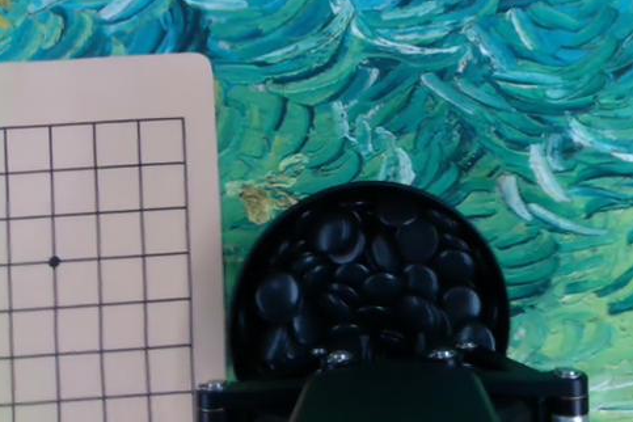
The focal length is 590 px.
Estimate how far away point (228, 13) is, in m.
0.321
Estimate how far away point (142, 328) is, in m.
0.311
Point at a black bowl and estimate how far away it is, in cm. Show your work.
Position in the image: (371, 264)
Endpoints: (234, 289), (496, 261)
Apparent size = sqrt((496 - 234)**2 + (289 - 261)**2) = 263 px
Actual size ~ 12.4 cm
Depth = focal length * actual size / apparent size = 590 * 12.4 / 263 = 27.8 cm
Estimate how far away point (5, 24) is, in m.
0.314
